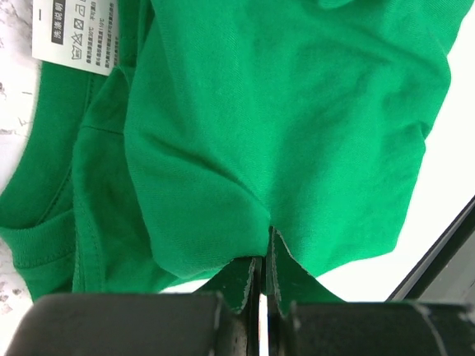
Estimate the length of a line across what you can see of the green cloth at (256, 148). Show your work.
True span ~ 21.5 cm
Opposite edges: (27, 148), (424, 148)
Apparent span = 424 - 27 = 397 px
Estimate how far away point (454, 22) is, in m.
0.192
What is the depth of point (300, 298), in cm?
7.4
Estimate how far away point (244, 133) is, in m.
0.132
